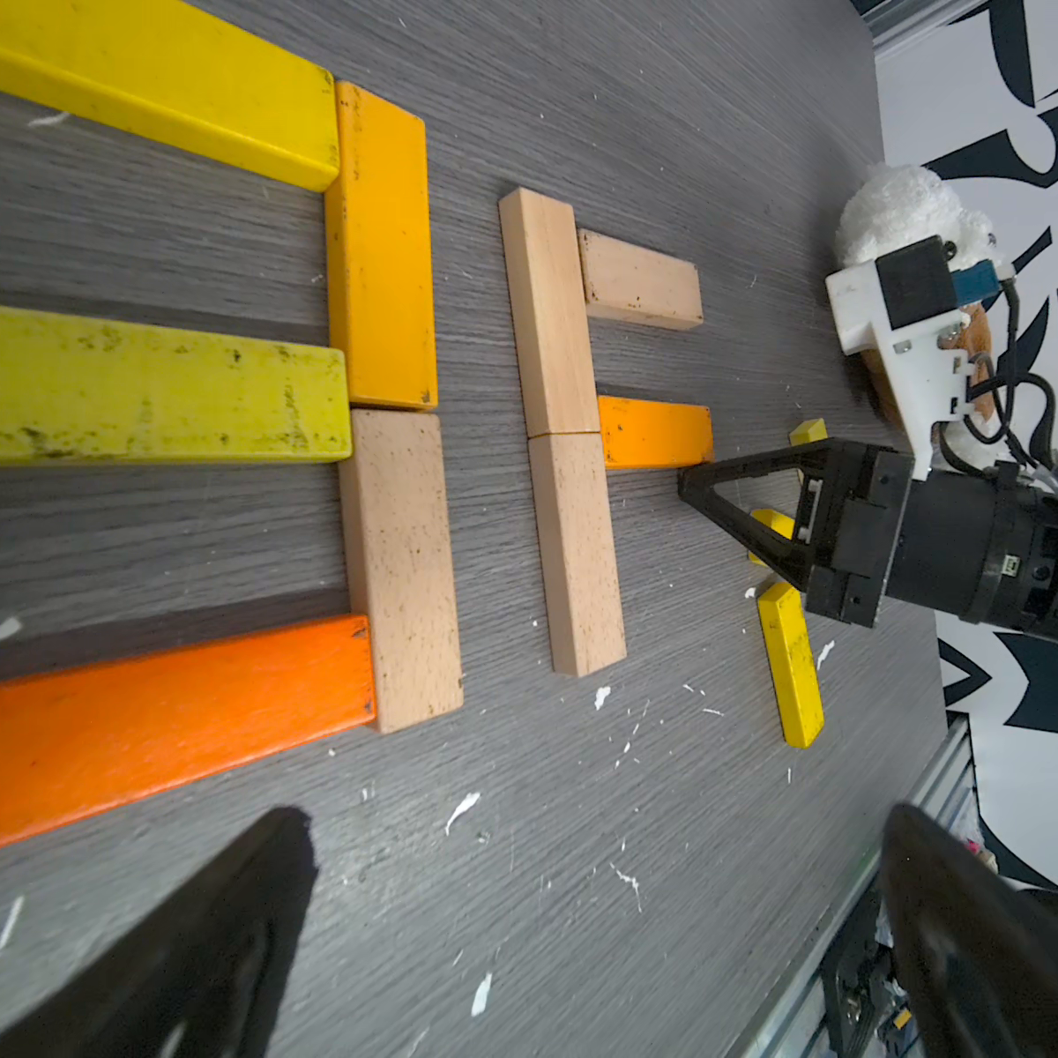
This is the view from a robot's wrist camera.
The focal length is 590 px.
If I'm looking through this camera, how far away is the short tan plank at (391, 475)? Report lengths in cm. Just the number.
17.9
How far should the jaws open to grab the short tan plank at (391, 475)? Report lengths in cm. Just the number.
3.1
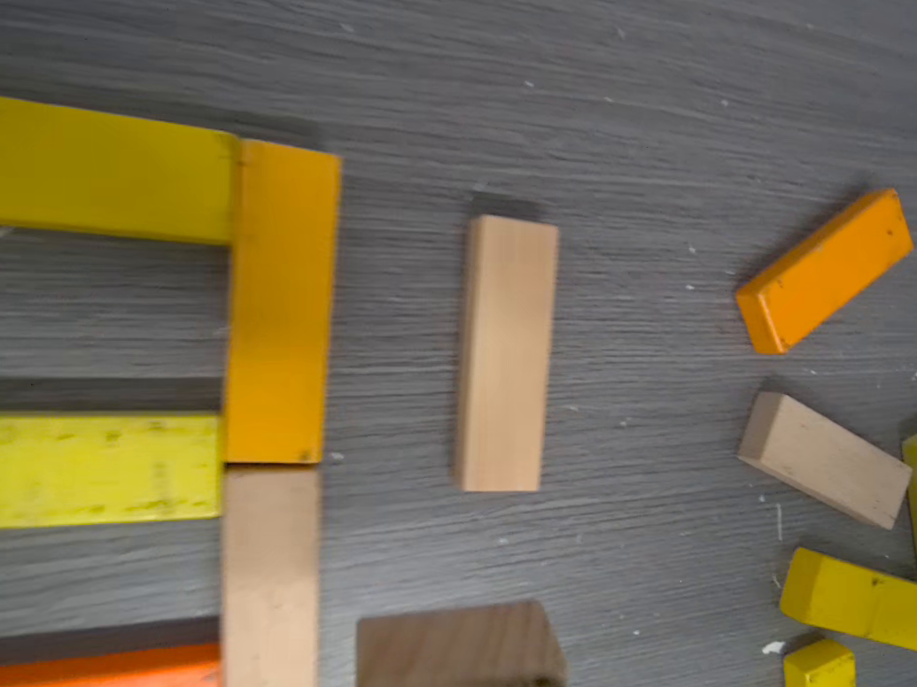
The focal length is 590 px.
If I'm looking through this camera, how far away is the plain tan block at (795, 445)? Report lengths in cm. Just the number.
25.8
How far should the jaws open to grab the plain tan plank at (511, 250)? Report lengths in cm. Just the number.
3.2
